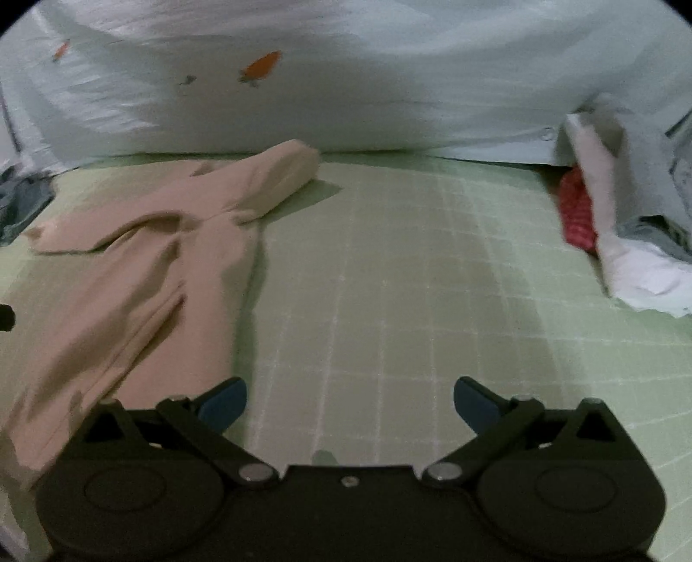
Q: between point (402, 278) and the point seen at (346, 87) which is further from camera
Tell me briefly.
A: the point seen at (346, 87)
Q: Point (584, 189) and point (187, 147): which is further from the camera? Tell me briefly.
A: Point (187, 147).
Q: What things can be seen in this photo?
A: Pinkish-tan garment, green gridded cloth, pale printed fabric, pile of fabrics, black gripper
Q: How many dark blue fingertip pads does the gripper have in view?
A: Two
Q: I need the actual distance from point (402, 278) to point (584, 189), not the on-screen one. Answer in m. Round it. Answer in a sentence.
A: I'd say 0.34 m.
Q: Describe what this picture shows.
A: A black gripper is in front of a green cloth with a pale grid pattern, where a pinkish-tan garment lies on the left, more fabrics are piled on the right, and a pale printed fabric hangs behind.
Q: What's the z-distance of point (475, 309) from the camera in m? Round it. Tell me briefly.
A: 0.26 m or so.
